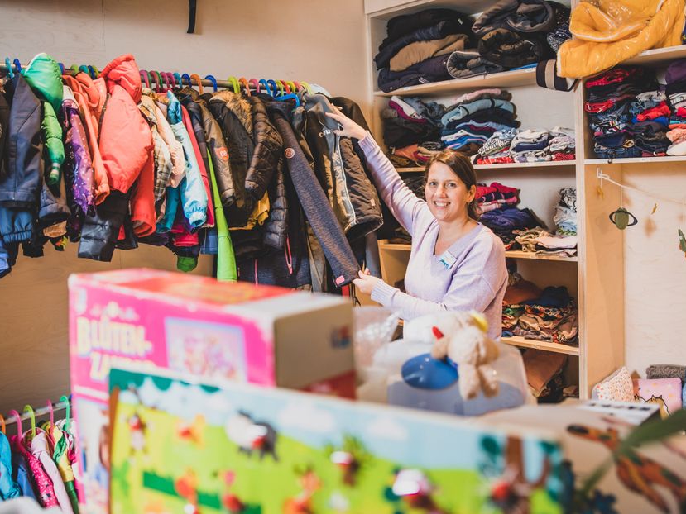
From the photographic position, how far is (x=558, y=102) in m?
3.27

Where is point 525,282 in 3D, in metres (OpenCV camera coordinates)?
(0.91, 0.13, 3.31)

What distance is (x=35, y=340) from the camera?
2521 mm

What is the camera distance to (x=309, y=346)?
54 cm

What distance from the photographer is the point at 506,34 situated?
299 centimetres

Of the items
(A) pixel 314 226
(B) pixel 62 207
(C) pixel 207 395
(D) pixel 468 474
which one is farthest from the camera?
(A) pixel 314 226

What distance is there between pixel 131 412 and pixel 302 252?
6.34 ft

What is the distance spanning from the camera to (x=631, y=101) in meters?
2.74

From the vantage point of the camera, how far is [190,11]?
9.11 feet

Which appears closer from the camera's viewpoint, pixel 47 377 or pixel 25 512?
pixel 25 512

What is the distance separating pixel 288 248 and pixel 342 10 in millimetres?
1608

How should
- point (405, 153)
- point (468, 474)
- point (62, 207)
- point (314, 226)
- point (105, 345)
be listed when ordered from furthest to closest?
1. point (405, 153)
2. point (314, 226)
3. point (62, 207)
4. point (105, 345)
5. point (468, 474)

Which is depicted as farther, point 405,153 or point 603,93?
point 405,153

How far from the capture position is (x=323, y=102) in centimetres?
253

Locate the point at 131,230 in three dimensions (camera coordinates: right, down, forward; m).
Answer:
(-0.66, -0.08, 2.12)

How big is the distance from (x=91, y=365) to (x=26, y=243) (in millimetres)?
1465

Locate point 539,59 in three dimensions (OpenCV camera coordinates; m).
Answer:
(0.89, -0.89, 2.98)

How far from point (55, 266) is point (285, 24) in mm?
1562

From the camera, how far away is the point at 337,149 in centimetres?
253

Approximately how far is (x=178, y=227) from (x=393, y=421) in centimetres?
191

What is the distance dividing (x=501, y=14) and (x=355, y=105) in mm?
940

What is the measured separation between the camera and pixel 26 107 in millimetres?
1857

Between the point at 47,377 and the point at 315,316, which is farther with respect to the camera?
the point at 47,377
